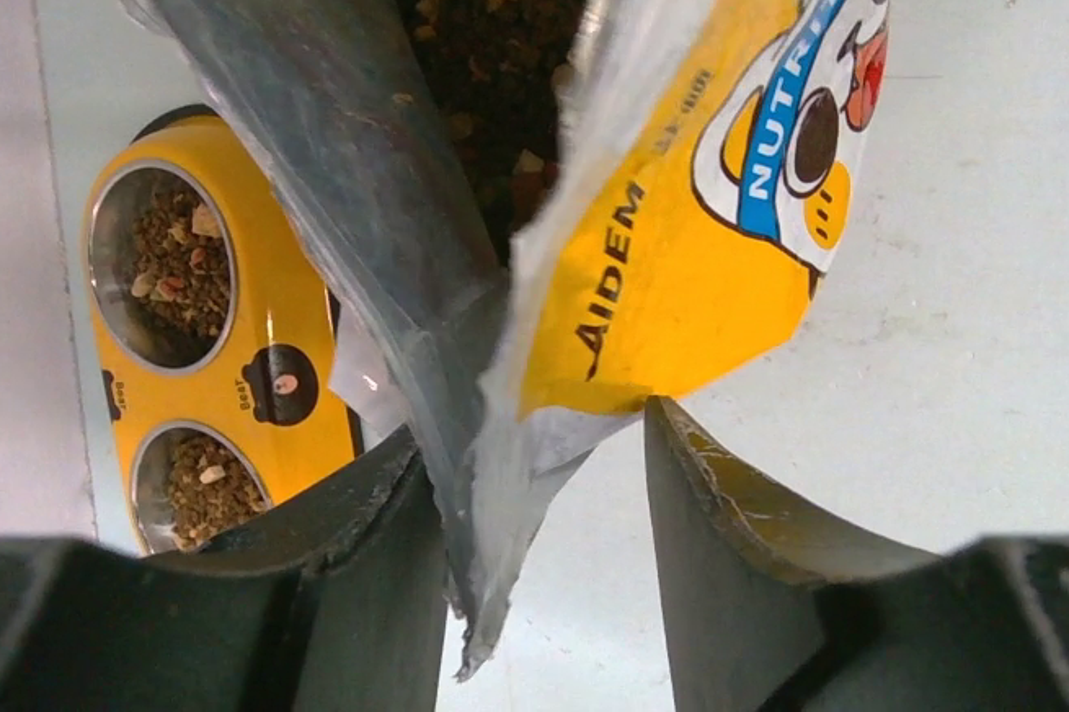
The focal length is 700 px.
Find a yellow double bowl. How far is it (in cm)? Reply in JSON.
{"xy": [221, 392], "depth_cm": 44.4}
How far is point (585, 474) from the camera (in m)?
0.40
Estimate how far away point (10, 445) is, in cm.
55.2
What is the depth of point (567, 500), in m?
0.41
